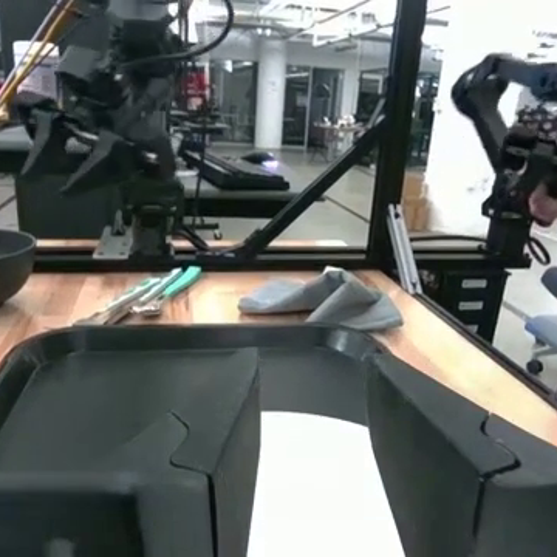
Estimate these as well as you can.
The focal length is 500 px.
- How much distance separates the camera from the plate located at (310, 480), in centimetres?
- 33.0 centimetres
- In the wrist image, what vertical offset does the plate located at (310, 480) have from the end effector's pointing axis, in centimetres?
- down by 18.0 centimetres
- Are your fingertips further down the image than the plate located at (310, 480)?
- no
